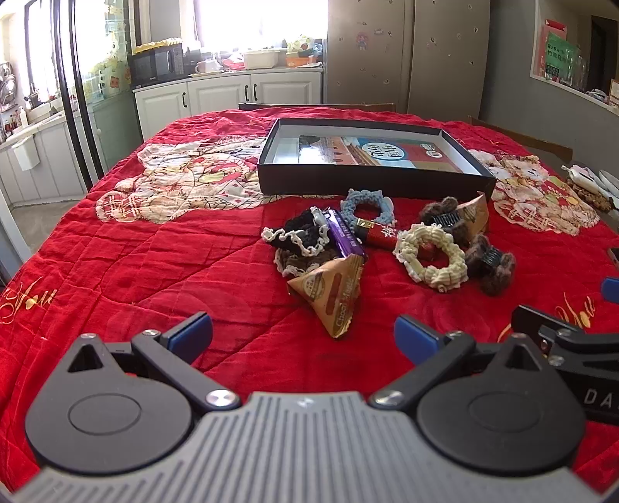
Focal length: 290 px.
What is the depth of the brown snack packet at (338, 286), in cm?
20.5
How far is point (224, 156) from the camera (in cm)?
45.5
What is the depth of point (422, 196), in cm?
34.4
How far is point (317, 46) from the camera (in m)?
1.630
